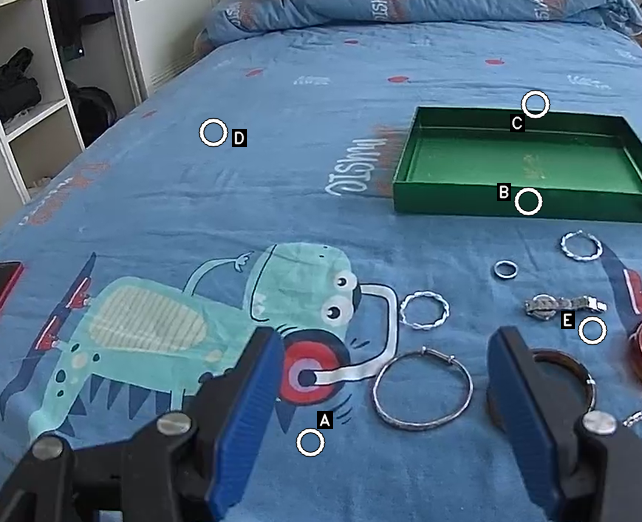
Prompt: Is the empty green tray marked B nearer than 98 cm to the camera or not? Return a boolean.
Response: True

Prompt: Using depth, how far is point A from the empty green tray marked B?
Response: About 30 cm, straight-line.

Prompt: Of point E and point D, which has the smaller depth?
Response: Point E, it seems.

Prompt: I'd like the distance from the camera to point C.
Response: Point C sits about 66 cm away.

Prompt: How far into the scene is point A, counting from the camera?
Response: About 29 cm.

